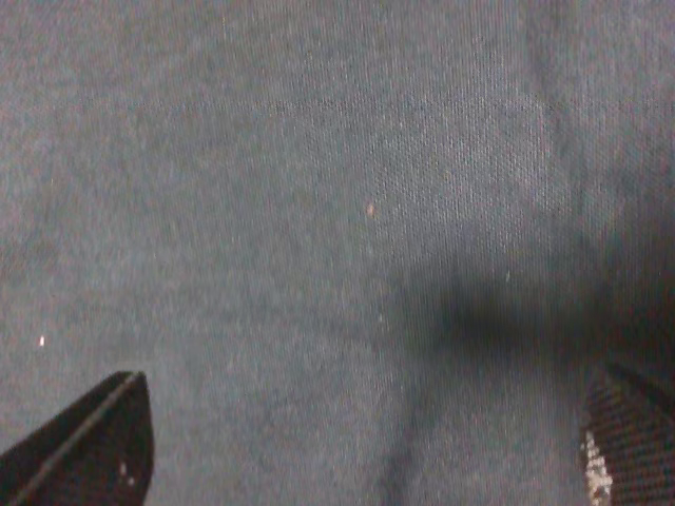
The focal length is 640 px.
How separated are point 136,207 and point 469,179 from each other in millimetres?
151

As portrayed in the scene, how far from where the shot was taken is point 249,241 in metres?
0.29

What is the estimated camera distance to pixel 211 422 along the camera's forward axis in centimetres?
32.0

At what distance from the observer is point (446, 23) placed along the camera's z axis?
10.45 inches

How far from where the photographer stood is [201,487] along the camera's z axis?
32.9 centimetres

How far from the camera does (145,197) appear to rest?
0.961 feet

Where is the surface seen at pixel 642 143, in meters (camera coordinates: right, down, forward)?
(0.129, -0.044, 0.272)

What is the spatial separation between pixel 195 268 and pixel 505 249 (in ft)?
0.47

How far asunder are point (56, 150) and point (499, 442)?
24.7 centimetres

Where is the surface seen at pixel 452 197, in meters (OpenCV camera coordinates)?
(0.051, -0.023, 0.283)

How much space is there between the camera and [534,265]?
28.8 cm

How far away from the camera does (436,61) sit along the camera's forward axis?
269 mm

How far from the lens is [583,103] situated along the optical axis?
0.27m

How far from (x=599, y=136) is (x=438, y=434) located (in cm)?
15.6

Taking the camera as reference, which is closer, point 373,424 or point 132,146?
point 132,146

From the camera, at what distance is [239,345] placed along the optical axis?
0.31 m

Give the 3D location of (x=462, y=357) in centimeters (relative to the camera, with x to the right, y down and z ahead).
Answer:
(5.9, 5.1, 30.2)

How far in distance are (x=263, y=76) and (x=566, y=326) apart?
0.18 meters

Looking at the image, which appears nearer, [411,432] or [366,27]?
[366,27]

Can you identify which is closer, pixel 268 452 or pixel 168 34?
pixel 168 34

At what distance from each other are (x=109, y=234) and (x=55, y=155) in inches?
1.65
